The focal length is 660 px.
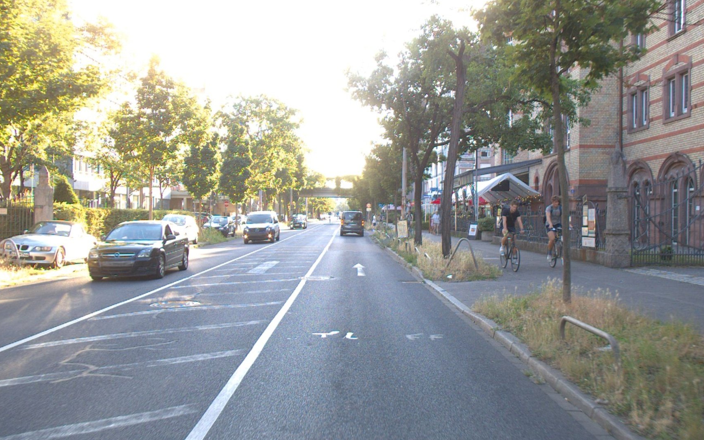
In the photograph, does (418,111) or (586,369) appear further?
(418,111)

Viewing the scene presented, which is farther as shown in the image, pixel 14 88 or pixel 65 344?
pixel 14 88

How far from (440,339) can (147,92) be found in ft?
82.5

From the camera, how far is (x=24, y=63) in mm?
16771

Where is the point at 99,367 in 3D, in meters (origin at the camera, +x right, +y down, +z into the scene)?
(-2.48, 1.38, 6.56)

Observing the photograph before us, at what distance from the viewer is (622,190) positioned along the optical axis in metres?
17.1

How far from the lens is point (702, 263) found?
56.6ft

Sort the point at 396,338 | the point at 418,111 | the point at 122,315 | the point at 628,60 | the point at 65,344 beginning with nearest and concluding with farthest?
the point at 65,344, the point at 396,338, the point at 122,315, the point at 628,60, the point at 418,111

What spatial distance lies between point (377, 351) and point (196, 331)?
2.55 m

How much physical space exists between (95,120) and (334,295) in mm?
27693

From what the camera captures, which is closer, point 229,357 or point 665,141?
point 229,357

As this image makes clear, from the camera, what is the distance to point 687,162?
82.7 ft

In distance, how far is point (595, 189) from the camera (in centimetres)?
3078

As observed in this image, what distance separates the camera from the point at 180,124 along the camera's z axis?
100 ft

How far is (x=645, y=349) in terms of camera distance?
6.11 m

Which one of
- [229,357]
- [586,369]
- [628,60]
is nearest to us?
[586,369]

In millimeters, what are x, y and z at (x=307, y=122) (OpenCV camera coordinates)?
(-4878, -10139, 72193)

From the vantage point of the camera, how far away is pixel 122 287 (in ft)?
47.5

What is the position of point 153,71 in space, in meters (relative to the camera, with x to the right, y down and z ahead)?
(-9.06, -6.47, 30.45)

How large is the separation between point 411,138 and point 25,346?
2082 cm

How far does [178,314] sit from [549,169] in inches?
1154

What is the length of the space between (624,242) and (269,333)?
11.3 m

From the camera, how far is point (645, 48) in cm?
1047
